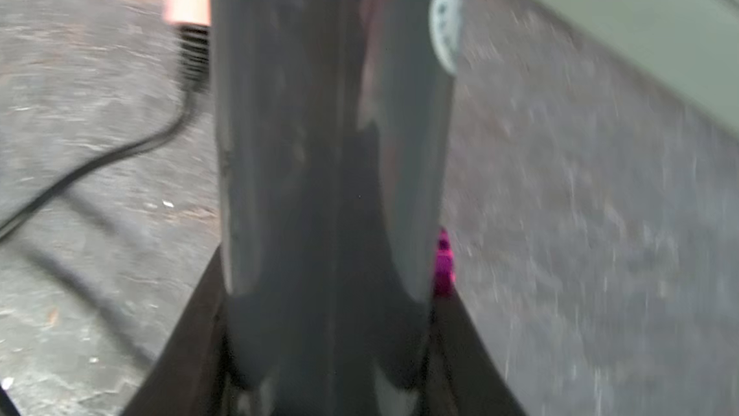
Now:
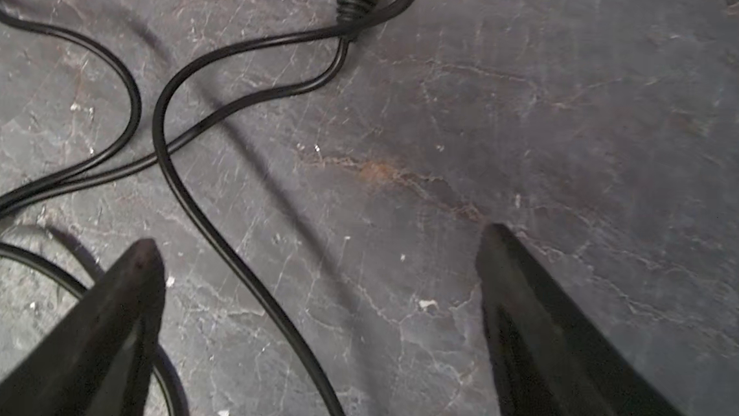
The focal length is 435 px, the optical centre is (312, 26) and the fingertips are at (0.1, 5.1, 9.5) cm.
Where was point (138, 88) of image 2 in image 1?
out of view
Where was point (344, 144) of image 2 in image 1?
[198, 195]
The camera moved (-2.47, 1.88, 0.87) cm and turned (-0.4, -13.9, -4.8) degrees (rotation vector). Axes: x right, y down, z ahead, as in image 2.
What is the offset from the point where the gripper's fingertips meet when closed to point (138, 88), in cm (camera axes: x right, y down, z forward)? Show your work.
Same point in image 1: out of view, so can't triangulate
Estimated depth ≈ 19.7 cm
Right of the camera ≈ -7.9 cm
Down from the camera ≈ 2.6 cm
Offset = (right, down, depth) - fingertips = (-7.9, 2.6, 19.7) - (0.1, 5.1, 9.5) = (-8.0, -2.5, 10.2) cm
Between the fingers? no
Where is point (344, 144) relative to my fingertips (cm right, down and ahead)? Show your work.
Same point in image 1: (198, 195)
Lens distortion: small
With the camera's turn undone = (198, 195) rotated by (0.4, 13.9, 4.8) degrees = (293, 180)
Shift in x = 293 - 344 = -51 px
Pixels from centre = 293 - 312 = -19 px
Depth = (focal length · move right - pixels from centre · move ahead) / shift = (435 · (-2.47) - (-19) · 0.87) / (-51) = (-1074.45 - (-16.53)) / (-51) = -1057.92 / (-51) = 20.7 cm
Right of the camera ≈ 1.5 cm
Down from the camera ≈ 5.2 cm
Offset = (right, down, depth) - fingertips = (1.5, 5.2, 20.7) - (0.1, 5.1, 9.5) = (1.4, 0.1, 11.2) cm
Between the fingers? no
